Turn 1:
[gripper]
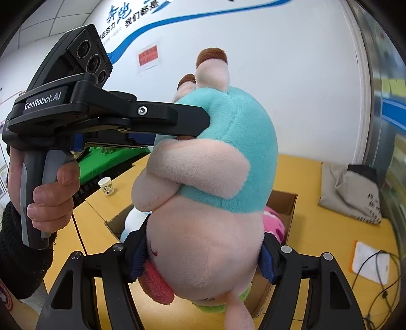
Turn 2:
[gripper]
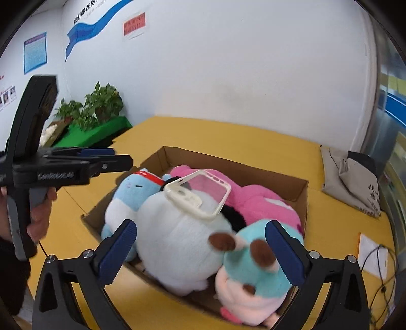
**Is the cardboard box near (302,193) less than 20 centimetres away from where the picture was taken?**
No.

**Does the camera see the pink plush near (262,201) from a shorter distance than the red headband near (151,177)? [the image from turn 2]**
Yes.

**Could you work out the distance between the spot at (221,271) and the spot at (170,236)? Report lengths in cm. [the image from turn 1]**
3.5

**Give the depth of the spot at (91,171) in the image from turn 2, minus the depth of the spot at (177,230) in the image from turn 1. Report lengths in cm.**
3.9

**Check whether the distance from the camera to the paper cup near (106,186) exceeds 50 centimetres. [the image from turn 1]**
Yes.

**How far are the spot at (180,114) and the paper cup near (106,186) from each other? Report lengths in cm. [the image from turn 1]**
69.9

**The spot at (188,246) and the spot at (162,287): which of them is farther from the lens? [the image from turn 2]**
spot at (162,287)

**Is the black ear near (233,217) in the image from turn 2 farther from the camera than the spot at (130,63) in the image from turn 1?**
No.

